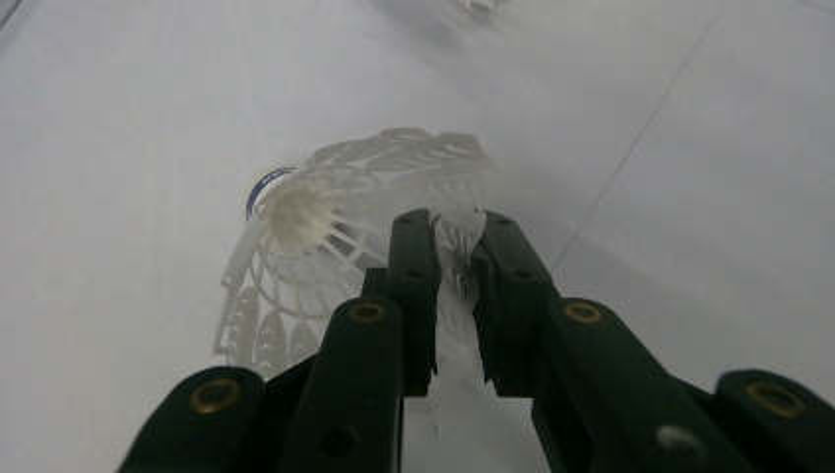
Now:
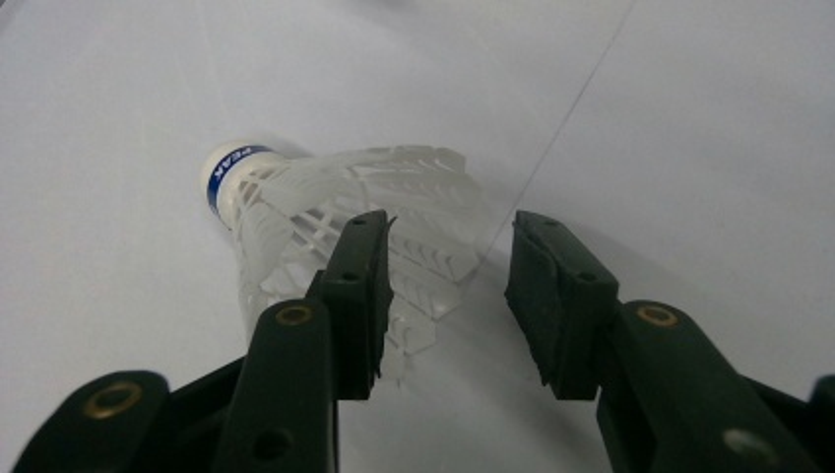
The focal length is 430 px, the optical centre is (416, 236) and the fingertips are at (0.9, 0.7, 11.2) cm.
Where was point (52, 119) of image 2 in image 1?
[76, 129]
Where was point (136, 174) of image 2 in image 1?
[168, 196]
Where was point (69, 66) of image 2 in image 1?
[95, 74]
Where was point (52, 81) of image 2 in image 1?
[76, 89]
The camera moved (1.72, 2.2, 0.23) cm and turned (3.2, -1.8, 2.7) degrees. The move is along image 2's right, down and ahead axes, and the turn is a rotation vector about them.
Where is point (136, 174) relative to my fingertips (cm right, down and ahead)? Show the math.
Same point in image 1: (168, 196)
Lens distortion: small
Corrected for the turn = (168, 196) rotated by (-3.2, 1.8, -2.7) degrees = (185, 232)
Shift in y = 232 - 174 = 58 px
Pixels from centre = 232 - 236 = -4 px
Depth = (focal length * move down - pixels from centre * move ahead) / shift = (430 * 2.2 - (-4) * 0.23) / 58 = (946 - (-0.92)) / 58 = 946.92 / 58 = 16.3 cm
Right of the camera = (x - centre x) * depth / focal length = (136 - 416) * 16.3 / 430 = -10.6 cm
Down from the camera = (y - centre y) * depth / focal length = (174 - 236) * 16.3 / 430 = -2.4 cm
Offset = (right, down, depth) - fingertips = (-10.6, -2.4, 16.3) - (0.9, 0.7, 11.2) = (-11.5, -3.1, 5.1) cm
Between the fingers? no
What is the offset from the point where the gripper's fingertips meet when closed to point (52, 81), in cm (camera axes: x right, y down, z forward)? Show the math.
Same point in image 1: (76, 89)
Lens distortion: small
Corrected for the turn = (76, 89) rotated by (-3.2, 1.8, -2.7) degrees = (97, 134)
Shift in y = 134 - 81 = 53 px
Pixels from centre = 134 - 236 = -102 px
Depth = (focal length * move down - pixels from centre * move ahead) / shift = (430 * 2.2 - (-102) * 0.23) / 53 = (946 - (-23.46)) / 53 = 969.46 / 53 = 18.3 cm
Right of the camera ~ -15.7 cm
Down from the camera ~ -6.6 cm
Offset = (right, down, depth) - fingertips = (-15.7, -6.6, 18.3) - (0.9, 0.7, 11.2) = (-16.6, -7.3, 7.1) cm
Between the fingers? no
